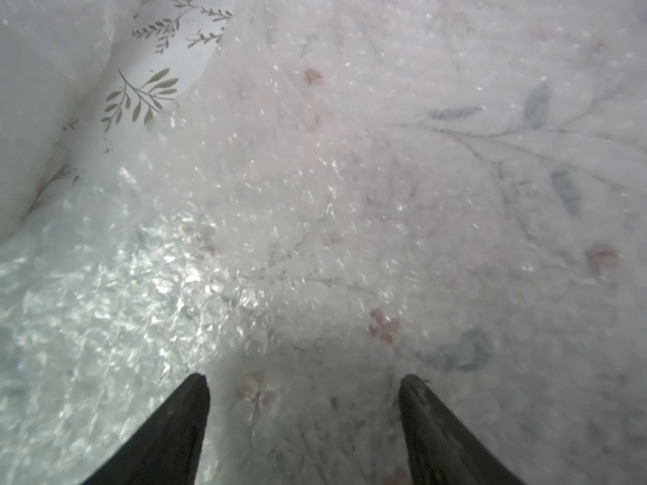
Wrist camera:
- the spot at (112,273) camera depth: 11.8 cm
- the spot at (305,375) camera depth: 10.6 cm
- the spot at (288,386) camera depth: 10.5 cm
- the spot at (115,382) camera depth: 10.7 cm
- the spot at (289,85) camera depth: 14.0 cm
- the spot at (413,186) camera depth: 12.4 cm
